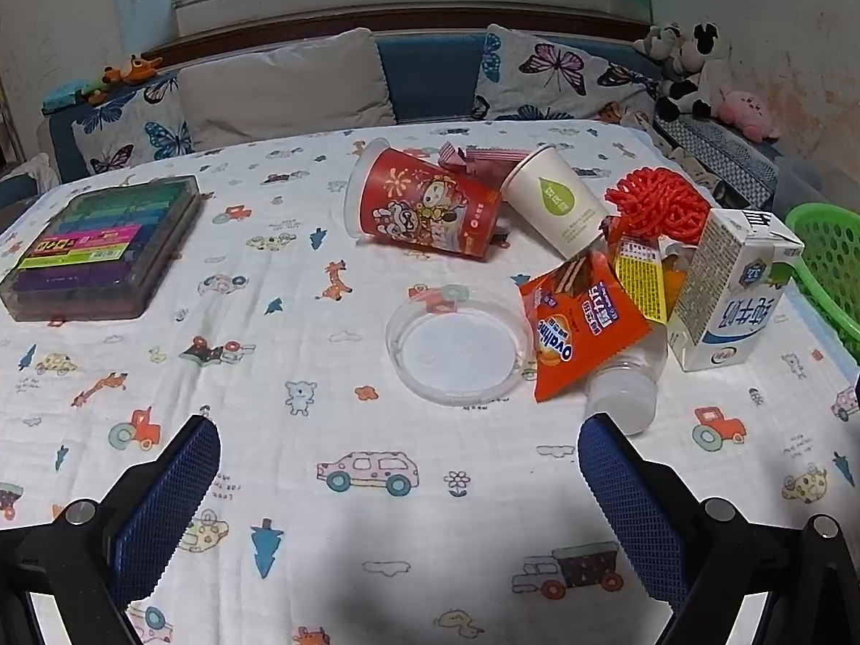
Input: Getting the white paper cup @ (543, 187) to the red printed cup @ (398, 197) means moving it which way on screen, right or left?
Output: Left.
Input: Is the red printed cup @ (398, 197) to the left or right of the red snack bag @ (583, 318) in the image?
Output: Left.
Input: is the red printed cup @ (398, 197) too wide for a gripper opening of 20 cm? Return a boolean.
Output: False
